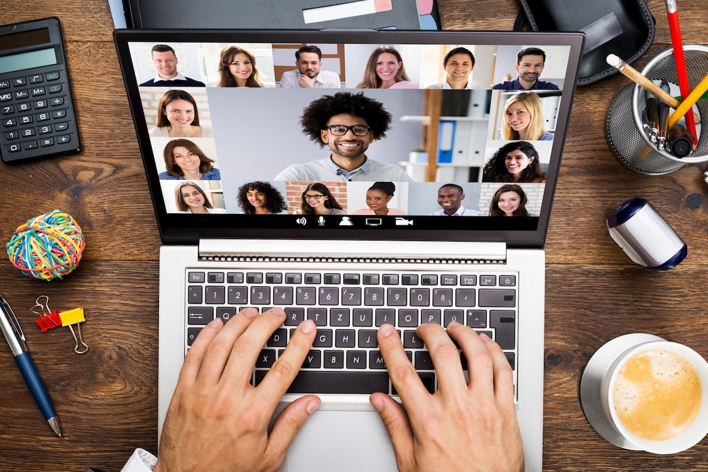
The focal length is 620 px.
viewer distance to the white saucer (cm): 52.3
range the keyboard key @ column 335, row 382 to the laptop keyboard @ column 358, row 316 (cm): 5.7
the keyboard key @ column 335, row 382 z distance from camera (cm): 51.2
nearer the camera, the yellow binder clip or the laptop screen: laptop screen
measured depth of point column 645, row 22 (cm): 52.8
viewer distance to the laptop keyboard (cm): 51.4
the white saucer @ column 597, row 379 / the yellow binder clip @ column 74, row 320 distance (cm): 45.8
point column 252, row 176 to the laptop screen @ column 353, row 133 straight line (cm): 8.9
